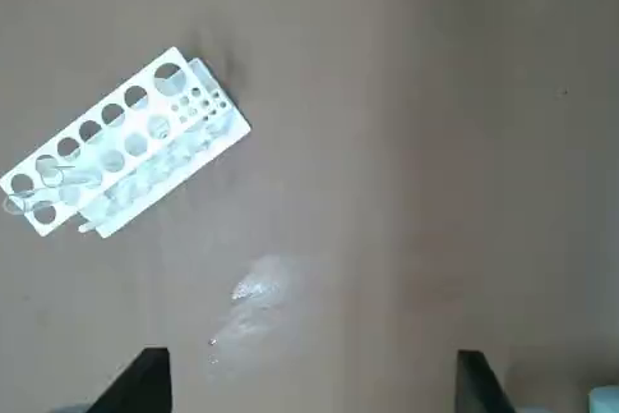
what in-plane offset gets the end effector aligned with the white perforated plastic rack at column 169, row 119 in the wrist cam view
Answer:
164 millimetres to the left; 84 millimetres up.
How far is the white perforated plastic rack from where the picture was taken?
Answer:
472 millimetres.
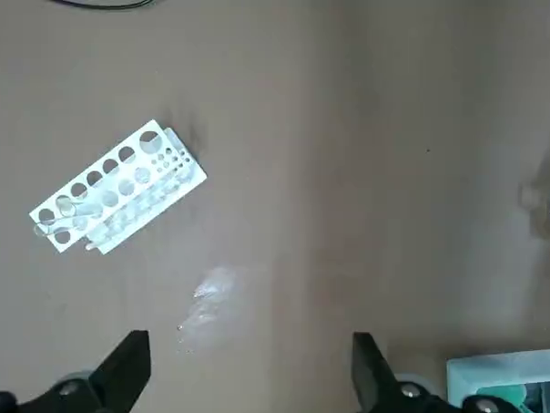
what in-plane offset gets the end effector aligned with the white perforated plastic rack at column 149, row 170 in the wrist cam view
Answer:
164 millimetres to the left; 81 millimetres up.
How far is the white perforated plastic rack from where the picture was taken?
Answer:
481 millimetres.
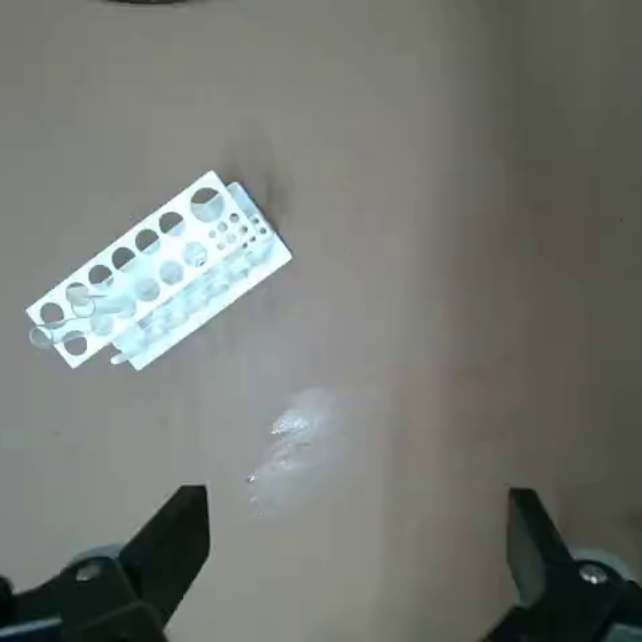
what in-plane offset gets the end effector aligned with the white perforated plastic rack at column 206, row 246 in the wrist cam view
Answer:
163 millimetres to the left; 84 millimetres up.
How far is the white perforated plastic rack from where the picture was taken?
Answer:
472 millimetres.
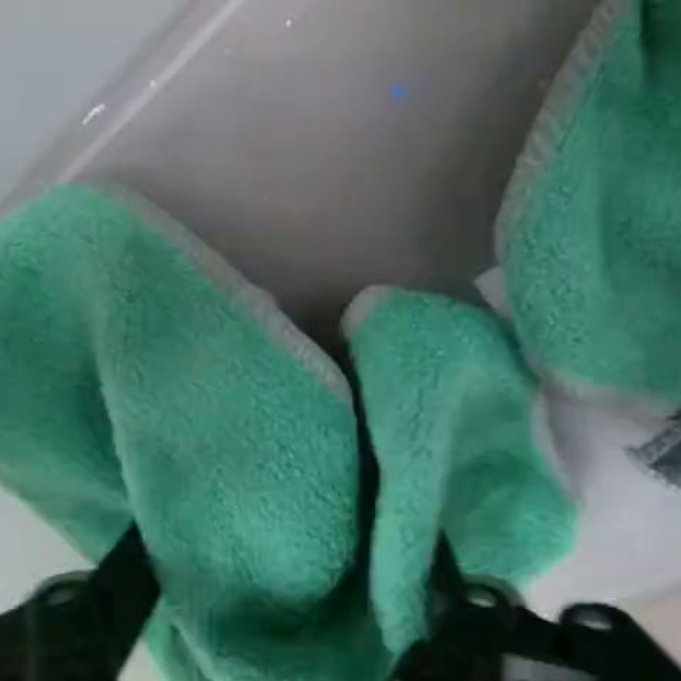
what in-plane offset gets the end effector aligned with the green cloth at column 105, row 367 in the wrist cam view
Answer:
38 millimetres to the left; 52 millimetres up.
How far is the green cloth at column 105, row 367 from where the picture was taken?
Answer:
120 millimetres.
